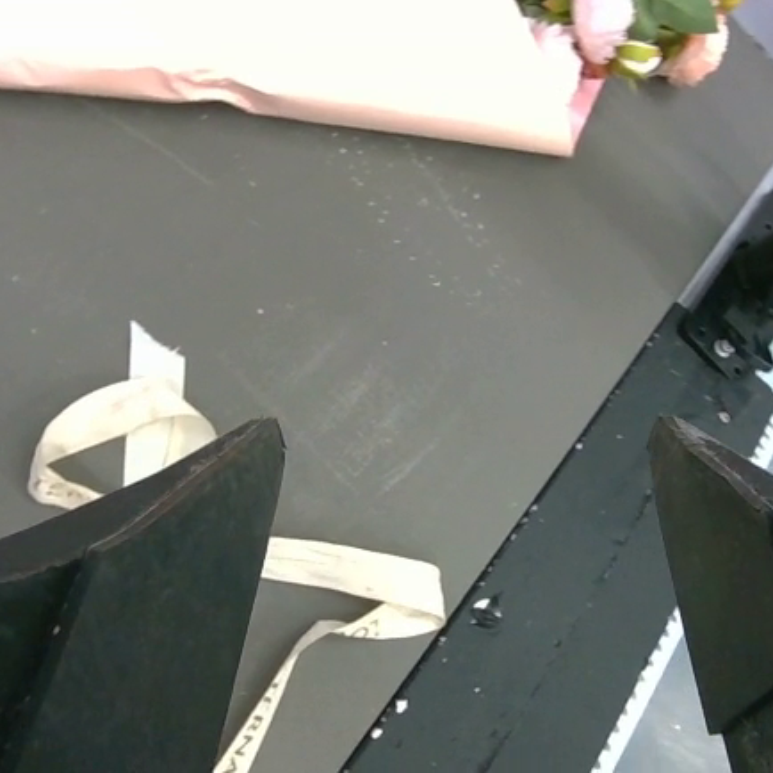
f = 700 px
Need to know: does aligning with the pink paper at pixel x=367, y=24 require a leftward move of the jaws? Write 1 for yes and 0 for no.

1

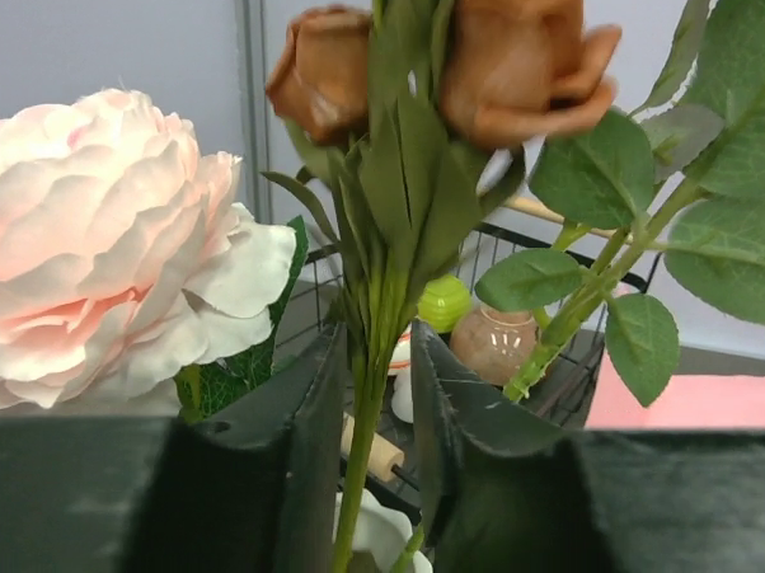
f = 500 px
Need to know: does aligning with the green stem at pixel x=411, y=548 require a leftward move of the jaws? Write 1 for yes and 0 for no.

0

